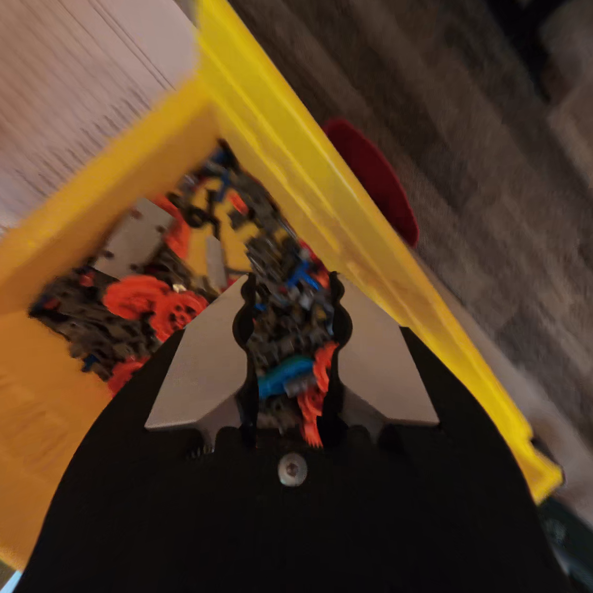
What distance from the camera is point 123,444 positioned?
5.8 centimetres

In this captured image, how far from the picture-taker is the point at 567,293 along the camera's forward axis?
1086 millimetres

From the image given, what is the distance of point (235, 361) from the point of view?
0.260ft

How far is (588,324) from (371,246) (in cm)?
163.4

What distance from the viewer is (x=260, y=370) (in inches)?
7.48

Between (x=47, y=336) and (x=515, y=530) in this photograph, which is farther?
(x=47, y=336)

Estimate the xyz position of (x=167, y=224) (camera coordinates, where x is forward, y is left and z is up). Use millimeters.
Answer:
(169, 88, 49)

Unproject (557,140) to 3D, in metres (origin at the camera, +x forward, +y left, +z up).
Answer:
(0.981, -1.027, 0.616)

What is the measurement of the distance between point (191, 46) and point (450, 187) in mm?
1047

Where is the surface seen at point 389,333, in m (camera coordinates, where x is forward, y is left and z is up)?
(0.090, -0.033, -0.013)

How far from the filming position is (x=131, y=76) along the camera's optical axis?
6.81 inches

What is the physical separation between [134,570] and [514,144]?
141.3 centimetres

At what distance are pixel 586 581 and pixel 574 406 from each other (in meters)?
1.438

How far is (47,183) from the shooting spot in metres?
0.175

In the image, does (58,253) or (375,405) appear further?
(58,253)

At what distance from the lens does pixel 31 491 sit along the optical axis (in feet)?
0.393

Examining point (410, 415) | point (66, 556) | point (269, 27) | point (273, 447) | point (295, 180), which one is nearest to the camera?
point (66, 556)

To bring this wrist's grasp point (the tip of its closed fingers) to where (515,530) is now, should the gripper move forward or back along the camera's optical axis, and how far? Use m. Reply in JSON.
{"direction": "back", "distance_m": 0.108}

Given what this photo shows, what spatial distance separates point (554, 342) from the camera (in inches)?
43.76

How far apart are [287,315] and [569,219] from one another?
1.462 meters

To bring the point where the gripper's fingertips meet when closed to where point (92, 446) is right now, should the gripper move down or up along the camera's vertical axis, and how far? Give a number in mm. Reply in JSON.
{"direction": "down", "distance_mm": 48}

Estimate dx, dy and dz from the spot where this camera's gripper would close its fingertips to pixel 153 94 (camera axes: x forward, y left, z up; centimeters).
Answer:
(2.3, 10.0, 13.0)

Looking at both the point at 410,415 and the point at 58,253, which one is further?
the point at 58,253

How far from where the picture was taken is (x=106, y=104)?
17.3 centimetres

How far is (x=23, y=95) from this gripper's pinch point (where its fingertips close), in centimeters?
21.7

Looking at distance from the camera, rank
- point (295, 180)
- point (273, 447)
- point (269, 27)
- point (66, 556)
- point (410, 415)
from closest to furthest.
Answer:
point (66, 556) < point (410, 415) < point (295, 180) < point (273, 447) < point (269, 27)

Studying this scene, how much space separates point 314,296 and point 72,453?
17.9 cm
